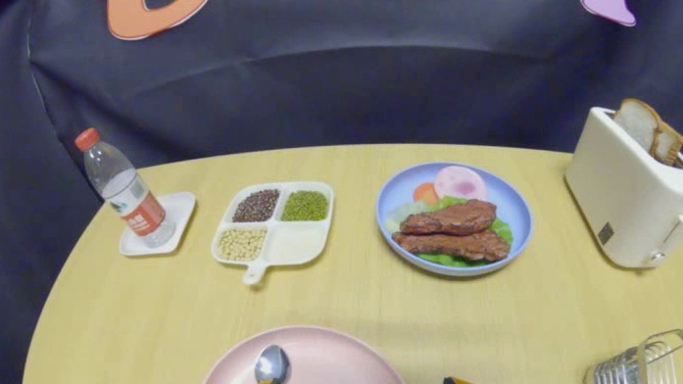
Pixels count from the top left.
Between pixel (412, 81) and the spoon at (271, 364), the one lying at greater depth is pixel (412, 81).
Pixel (607, 264) sits 30 cm from the camera.
In camera coordinates, pixel (526, 333) has a depth of 25 cm.
